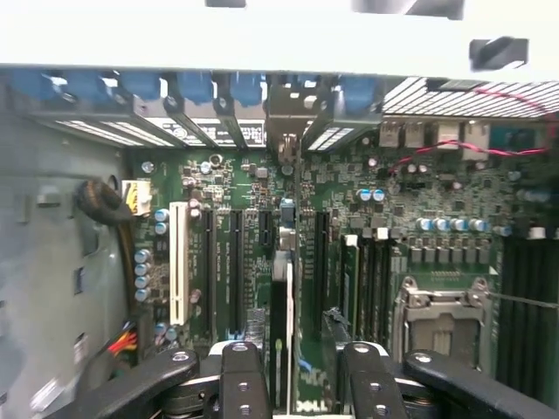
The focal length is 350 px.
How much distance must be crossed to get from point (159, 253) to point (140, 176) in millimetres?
57

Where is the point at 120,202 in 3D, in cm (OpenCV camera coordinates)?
(-9.8, -0.7, 21.2)

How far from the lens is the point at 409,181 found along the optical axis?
0.252 meters

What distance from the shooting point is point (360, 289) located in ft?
0.832

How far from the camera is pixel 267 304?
0.256 metres

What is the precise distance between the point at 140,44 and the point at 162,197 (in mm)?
162

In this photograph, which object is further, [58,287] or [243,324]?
[243,324]

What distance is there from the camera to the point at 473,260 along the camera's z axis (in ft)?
0.830

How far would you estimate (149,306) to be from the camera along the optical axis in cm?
25.0

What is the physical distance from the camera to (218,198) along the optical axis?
0.818 feet

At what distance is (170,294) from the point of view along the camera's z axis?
0.252 meters

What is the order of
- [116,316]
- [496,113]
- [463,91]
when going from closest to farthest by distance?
1. [463,91]
2. [496,113]
3. [116,316]

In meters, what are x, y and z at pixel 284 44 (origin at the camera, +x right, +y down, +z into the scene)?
(0.002, -0.048, 0.098)

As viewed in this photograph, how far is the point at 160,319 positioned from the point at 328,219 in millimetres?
142

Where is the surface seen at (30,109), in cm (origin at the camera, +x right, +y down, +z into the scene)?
(-10.0, -4.2, 13.7)

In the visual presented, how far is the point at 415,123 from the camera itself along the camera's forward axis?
233 mm

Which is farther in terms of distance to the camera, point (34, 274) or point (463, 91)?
point (34, 274)

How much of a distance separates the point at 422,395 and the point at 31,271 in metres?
0.163

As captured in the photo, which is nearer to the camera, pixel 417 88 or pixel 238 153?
pixel 417 88

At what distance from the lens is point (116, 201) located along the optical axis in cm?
20.8

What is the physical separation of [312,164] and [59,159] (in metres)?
0.156

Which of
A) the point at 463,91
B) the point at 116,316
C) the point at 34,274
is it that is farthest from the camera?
the point at 116,316
